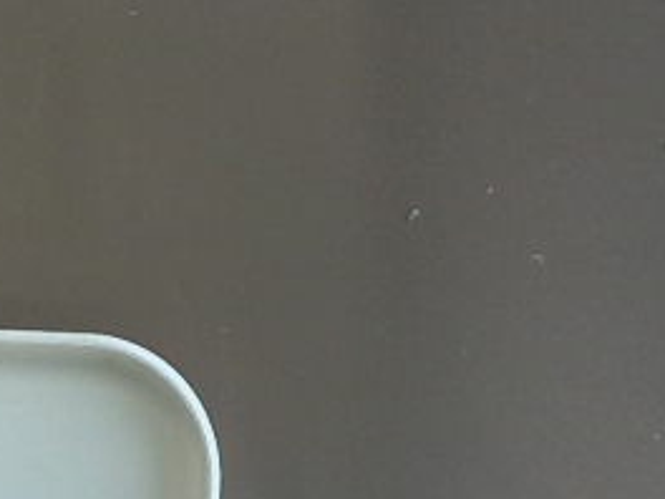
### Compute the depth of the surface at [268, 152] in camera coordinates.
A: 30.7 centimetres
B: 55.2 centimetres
A

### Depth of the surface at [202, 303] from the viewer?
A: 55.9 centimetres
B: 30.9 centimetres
B

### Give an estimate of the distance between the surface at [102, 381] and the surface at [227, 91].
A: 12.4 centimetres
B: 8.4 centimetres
B

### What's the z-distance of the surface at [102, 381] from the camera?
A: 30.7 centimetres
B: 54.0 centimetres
A

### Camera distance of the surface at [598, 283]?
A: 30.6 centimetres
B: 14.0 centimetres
A

